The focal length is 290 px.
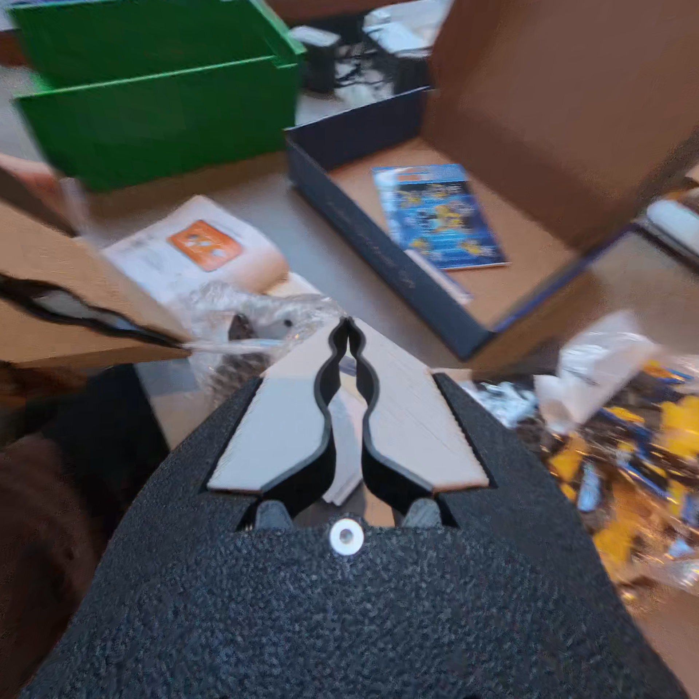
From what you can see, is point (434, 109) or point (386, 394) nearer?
point (386, 394)

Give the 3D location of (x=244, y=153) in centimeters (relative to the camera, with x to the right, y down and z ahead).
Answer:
(-14.2, -26.5, 39.7)

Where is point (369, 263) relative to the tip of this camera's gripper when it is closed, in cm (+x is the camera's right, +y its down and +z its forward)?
(2.3, -8.4, 18.1)

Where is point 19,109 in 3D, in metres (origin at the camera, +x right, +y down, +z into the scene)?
(-0.298, -0.217, 0.265)

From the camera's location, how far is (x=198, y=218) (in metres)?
0.34

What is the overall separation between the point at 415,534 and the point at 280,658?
0.03 metres

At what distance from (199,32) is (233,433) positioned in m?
0.61

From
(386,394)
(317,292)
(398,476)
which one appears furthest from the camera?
(317,292)

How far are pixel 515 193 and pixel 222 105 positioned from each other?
37.0 centimetres

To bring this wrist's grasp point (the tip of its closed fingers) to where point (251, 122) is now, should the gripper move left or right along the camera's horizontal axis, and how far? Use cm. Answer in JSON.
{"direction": "left", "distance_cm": 12.2}

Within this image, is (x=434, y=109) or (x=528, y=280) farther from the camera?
(x=434, y=109)

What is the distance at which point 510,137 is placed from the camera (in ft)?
1.19

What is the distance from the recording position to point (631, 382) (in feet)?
0.69

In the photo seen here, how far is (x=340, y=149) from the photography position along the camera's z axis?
383 mm

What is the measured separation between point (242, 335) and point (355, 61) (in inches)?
21.39

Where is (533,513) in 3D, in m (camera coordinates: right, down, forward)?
(0.037, 0.033, 0.059)

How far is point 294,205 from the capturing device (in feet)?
1.21

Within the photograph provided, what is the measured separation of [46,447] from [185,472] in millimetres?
384

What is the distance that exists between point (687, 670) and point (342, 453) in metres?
0.26

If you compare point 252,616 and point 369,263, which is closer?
point 252,616

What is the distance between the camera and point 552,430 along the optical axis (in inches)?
8.40

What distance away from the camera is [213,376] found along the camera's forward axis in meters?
0.15

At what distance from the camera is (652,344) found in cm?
21.5

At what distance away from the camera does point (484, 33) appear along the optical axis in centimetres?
35.7

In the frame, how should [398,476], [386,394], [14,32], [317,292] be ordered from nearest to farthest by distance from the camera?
[398,476] → [386,394] → [317,292] → [14,32]

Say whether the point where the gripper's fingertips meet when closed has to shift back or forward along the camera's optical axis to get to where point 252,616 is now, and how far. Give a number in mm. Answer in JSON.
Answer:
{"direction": "back", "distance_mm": 110}

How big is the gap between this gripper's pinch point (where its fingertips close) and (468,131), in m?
0.40
